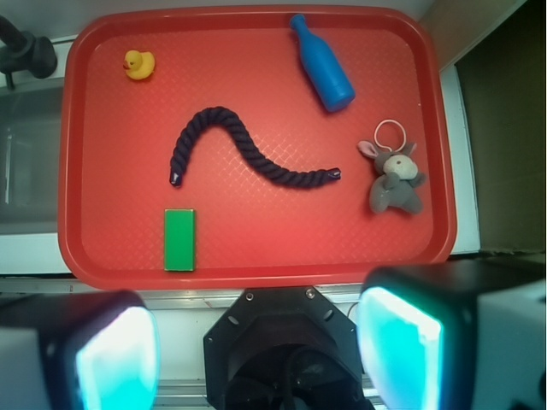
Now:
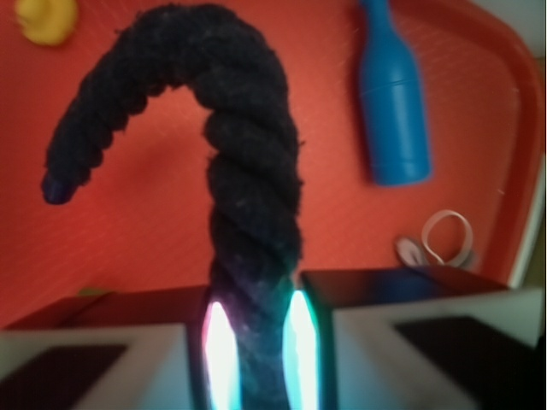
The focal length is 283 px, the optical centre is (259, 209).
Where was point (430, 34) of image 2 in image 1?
[338, 32]
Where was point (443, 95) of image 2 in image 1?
[357, 60]
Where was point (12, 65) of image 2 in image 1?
[121, 92]
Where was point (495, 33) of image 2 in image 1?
[377, 20]
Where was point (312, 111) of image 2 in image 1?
[284, 84]
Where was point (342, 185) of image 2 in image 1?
[313, 120]
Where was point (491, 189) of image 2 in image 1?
[411, 104]
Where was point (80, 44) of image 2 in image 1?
[158, 77]
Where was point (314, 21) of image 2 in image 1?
[273, 42]
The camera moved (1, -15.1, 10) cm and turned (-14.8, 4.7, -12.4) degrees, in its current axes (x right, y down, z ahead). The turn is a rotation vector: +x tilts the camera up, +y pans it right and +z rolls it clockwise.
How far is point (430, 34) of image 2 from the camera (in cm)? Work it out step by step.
In image 1: (338, 32)
Lens distortion: too large to triangulate
Depth ≈ 17.4 cm
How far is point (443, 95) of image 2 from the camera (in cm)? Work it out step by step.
In image 1: (357, 60)
Lens distortion: too large to triangulate
Depth ≈ 18.4 cm
